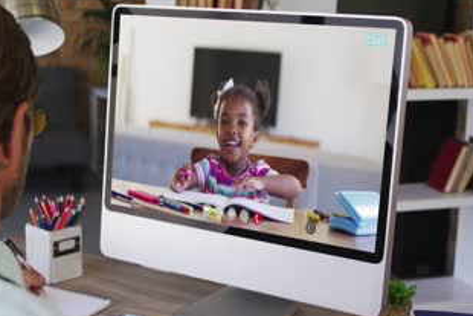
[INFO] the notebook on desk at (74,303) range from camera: 2.12 m
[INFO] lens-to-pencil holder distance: 2.23 m
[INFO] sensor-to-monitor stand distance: 2.08 m
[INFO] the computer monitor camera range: 2.00 m
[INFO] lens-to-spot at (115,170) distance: 2.18 m
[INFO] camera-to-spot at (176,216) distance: 2.11 m
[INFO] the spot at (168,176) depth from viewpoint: 2.11 m
